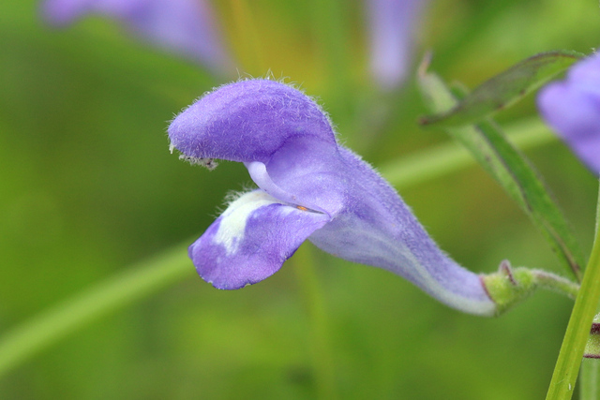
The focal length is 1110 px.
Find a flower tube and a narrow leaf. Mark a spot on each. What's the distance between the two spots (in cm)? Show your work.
Flower tube: at (307, 198), depth ≈ 6.3 cm
Narrow leaf: at (509, 173), depth ≈ 6.6 cm
Gap in the image plane ≈ 1.2 cm
Depth gap = 6.6 − 6.3 = 0.3 cm
Total distance = √(gap in the image plane² + depth gap²) = √(1.2² + 0.3²) = 1.2 cm
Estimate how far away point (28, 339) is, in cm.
9.7
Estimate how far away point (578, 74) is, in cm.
5.8
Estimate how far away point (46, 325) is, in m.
0.098
